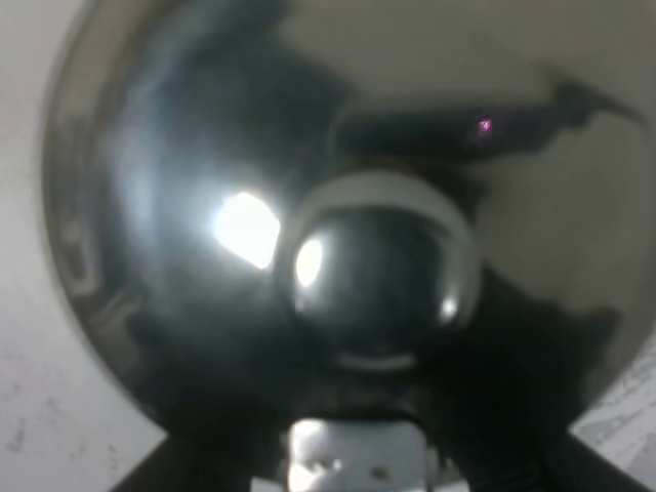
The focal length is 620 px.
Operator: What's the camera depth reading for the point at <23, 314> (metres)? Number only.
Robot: 0.167
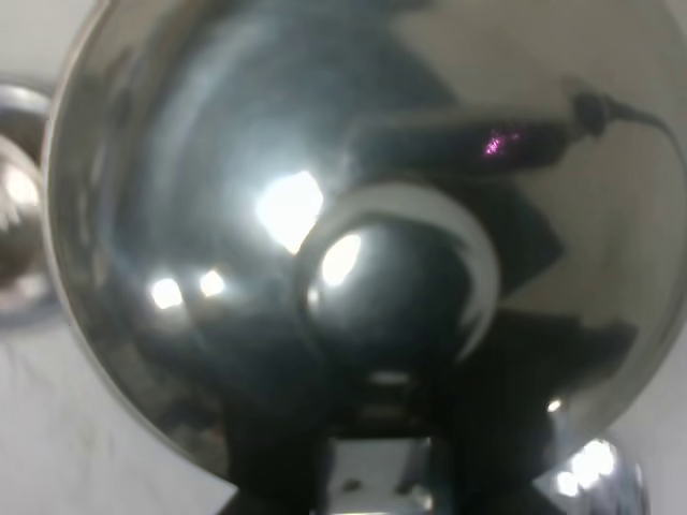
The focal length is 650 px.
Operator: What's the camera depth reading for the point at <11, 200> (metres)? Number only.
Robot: 0.237
